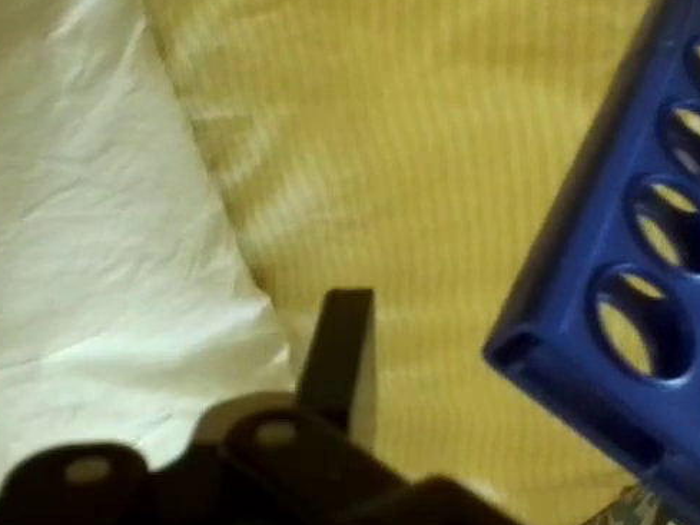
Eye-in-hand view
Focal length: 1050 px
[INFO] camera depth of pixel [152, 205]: 47.1 cm
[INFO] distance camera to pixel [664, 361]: 21.6 cm
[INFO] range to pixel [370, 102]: 46.1 cm
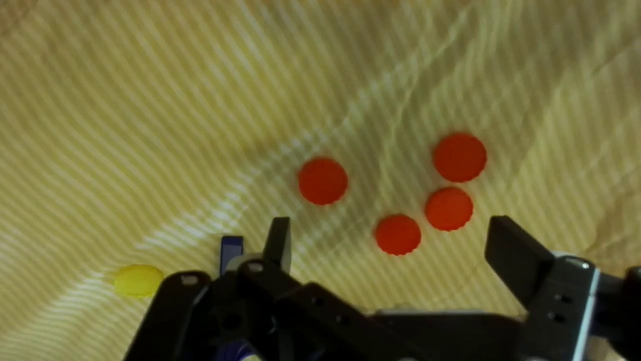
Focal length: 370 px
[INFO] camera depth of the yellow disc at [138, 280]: 26.3 cm
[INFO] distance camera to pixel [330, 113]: 21.4 cm
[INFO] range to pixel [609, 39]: 18.7 cm
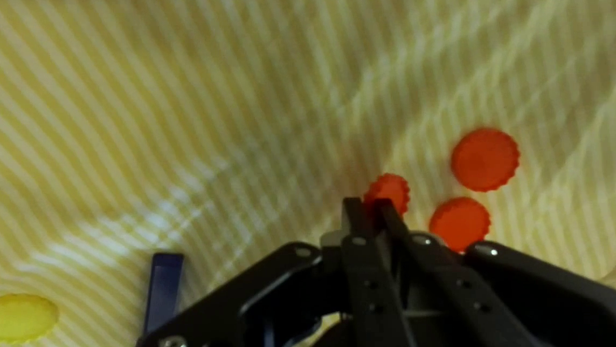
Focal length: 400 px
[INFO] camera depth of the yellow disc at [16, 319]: 18.2 cm
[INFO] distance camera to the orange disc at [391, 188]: 16.7 cm
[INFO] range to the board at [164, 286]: 19.3 cm
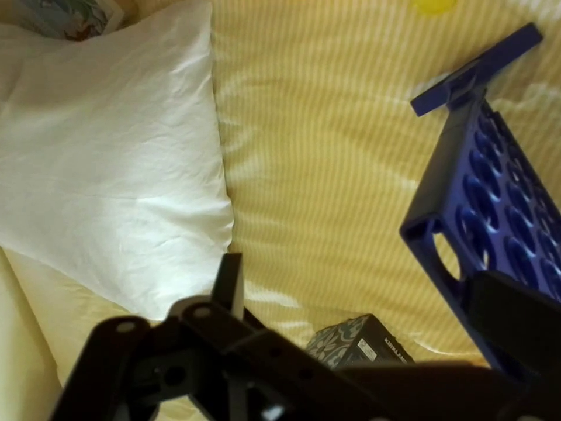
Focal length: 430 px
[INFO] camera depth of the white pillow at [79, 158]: 41.5 cm
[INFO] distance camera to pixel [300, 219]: 50.2 cm
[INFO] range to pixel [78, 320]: 112.0 cm
